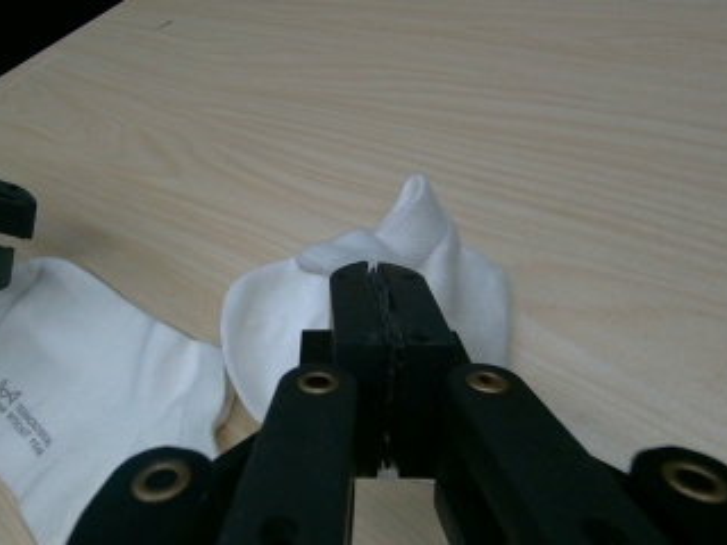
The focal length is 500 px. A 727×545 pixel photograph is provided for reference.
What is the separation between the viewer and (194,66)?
362mm

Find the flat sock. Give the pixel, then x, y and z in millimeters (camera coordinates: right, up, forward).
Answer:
(62, 393), at (-125, -50, 196)

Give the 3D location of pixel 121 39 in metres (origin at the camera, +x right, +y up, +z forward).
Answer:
(-0.217, 0.209, 0.425)

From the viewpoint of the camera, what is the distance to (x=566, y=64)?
280 millimetres

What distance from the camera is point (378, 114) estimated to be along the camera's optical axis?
0.924ft

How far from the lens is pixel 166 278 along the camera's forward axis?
22.8 centimetres

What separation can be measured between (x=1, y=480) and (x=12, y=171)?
22.7 cm

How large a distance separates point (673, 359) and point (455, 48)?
0.740 ft

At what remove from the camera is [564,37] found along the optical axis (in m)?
0.298

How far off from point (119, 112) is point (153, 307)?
194 mm

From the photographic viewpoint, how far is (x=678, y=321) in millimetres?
175

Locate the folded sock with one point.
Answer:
(296, 321)

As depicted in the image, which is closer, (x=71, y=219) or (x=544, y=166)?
(x=544, y=166)

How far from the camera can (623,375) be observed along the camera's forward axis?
16.6 cm

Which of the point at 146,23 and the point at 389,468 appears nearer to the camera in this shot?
the point at 389,468

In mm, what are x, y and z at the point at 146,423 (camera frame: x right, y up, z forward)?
(-81, -57, 179)

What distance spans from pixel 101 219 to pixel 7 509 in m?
0.152

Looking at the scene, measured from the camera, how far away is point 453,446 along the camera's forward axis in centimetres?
7.3

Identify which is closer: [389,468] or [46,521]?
[389,468]

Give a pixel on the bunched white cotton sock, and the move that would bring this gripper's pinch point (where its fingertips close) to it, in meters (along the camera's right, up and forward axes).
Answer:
[462,282], offset (0.035, 0.003, 0.072)
